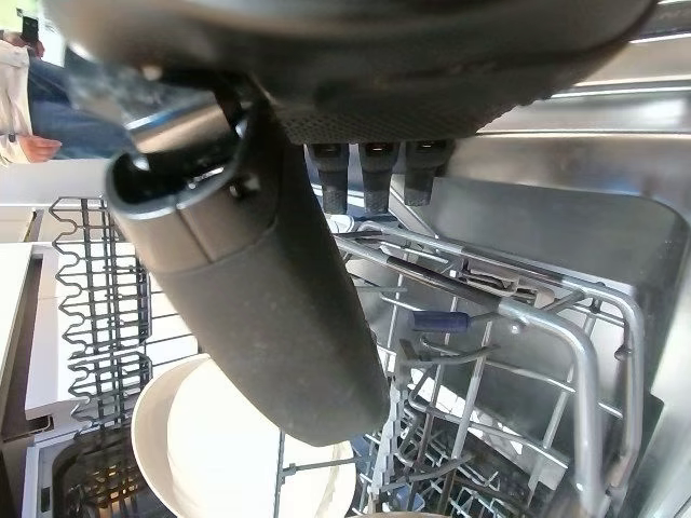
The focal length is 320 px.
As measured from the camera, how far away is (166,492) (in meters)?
0.312

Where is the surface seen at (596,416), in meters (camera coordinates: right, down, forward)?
(0.090, 0.052, 0.117)

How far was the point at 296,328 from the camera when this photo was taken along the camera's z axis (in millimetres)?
72

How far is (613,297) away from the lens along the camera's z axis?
0.116 meters

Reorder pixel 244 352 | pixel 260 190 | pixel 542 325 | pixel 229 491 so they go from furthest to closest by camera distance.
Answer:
1. pixel 229 491
2. pixel 542 325
3. pixel 244 352
4. pixel 260 190

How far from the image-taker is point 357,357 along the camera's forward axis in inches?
3.38

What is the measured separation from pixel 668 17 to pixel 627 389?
0.128m

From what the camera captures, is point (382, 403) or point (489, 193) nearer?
point (382, 403)

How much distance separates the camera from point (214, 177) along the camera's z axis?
0.051 meters

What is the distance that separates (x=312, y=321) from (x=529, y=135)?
127 millimetres

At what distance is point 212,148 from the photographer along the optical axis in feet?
0.174

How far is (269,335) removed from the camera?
72 millimetres

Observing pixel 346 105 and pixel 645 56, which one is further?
pixel 645 56

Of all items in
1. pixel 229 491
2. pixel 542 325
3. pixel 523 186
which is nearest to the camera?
pixel 542 325

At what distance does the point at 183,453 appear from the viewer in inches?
12.87

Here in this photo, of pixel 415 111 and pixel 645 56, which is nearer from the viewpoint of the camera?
pixel 415 111

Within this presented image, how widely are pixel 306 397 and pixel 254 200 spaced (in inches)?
2.14

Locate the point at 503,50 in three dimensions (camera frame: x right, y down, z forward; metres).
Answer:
(0.024, -0.034, 0.051)

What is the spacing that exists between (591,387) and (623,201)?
0.272 ft

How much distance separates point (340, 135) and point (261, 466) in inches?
13.15

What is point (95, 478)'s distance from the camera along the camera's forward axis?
1.390 feet

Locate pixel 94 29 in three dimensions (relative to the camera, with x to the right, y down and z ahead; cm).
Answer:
(-3.3, -3.1, 4.2)
